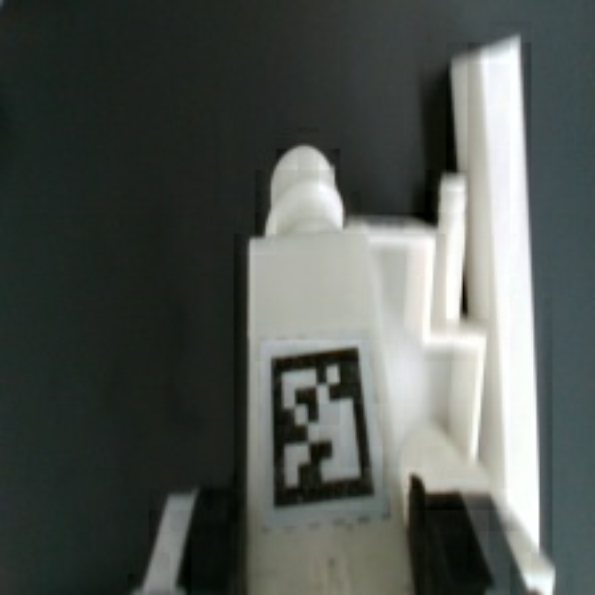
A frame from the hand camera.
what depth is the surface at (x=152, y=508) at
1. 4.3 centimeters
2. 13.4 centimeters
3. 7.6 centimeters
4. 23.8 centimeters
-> 4
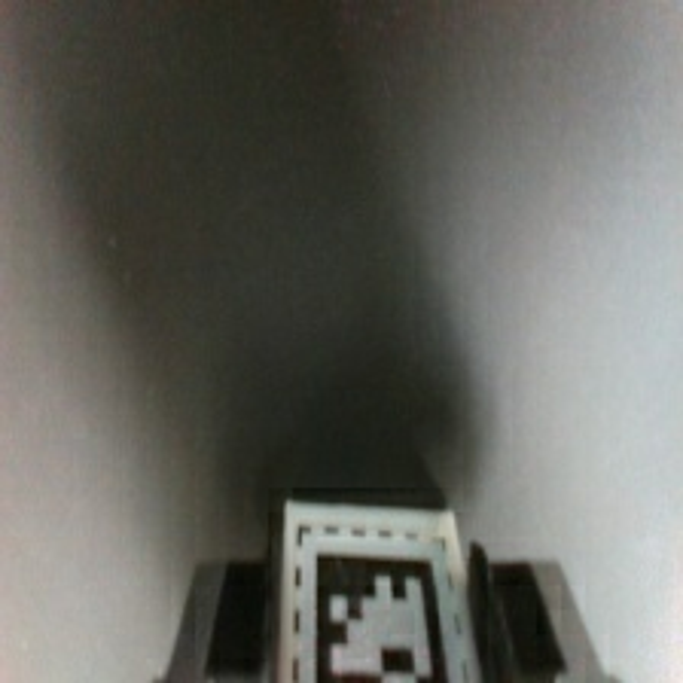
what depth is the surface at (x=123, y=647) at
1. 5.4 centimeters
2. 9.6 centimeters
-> 2
